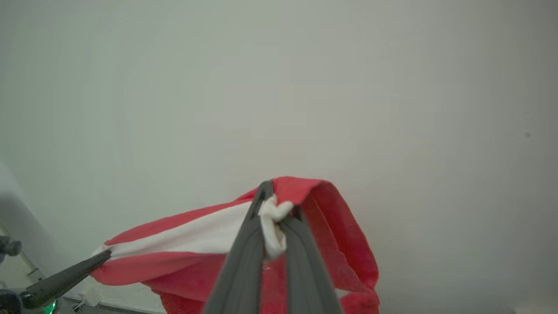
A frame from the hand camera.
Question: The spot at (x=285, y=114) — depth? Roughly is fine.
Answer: 15 inches

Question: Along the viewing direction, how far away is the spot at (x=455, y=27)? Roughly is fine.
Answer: 11 inches

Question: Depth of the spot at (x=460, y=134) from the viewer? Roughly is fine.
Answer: 12 inches

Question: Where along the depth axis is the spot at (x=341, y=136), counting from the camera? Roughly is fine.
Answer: 15 inches

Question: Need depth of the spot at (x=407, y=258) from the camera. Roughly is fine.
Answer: 16 inches

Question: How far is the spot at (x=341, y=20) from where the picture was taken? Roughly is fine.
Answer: 12 inches

